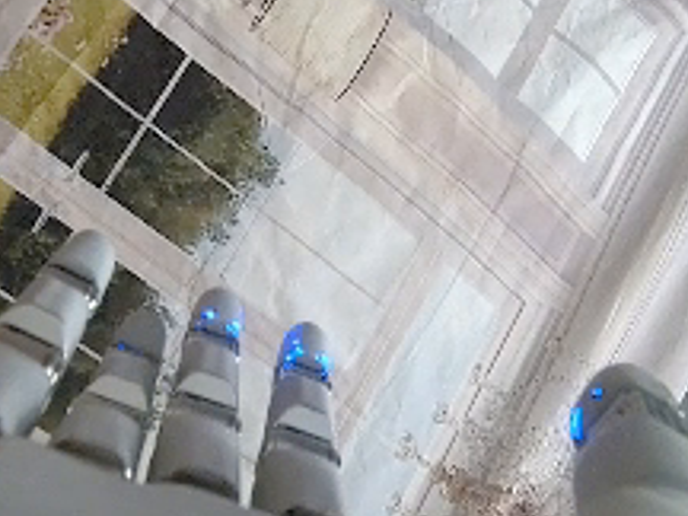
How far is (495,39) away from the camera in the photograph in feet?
2.63

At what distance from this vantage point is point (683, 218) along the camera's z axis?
886mm

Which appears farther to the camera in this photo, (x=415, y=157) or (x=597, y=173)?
(x=597, y=173)

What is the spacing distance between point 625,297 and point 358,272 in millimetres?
331

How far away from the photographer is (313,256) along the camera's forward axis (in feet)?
2.32

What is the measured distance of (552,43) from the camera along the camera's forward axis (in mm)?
831

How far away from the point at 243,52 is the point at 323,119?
98mm

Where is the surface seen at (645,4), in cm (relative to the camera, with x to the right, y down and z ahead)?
(34.2, -26.6, 88.1)

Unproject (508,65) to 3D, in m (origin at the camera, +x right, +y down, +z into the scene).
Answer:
(0.173, -0.190, 0.807)

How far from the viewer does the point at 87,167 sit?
0.63 metres

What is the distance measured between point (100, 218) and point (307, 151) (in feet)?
0.69

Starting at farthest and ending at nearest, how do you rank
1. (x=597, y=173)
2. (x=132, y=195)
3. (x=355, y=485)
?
(x=597, y=173)
(x=355, y=485)
(x=132, y=195)

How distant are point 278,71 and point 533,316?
372mm

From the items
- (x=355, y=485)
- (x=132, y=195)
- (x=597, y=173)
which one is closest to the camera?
(x=132, y=195)

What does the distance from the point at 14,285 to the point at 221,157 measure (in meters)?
0.22

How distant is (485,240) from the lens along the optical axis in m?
0.79

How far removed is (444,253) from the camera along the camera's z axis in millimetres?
765

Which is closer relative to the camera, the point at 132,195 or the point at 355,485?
the point at 132,195

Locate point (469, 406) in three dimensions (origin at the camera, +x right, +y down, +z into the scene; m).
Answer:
(0.132, 0.150, 0.771)

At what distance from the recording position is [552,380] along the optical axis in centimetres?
80.1

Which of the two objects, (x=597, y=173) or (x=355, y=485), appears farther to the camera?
(x=597, y=173)

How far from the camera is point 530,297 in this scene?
0.81 meters

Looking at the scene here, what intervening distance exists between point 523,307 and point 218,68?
15.92 inches
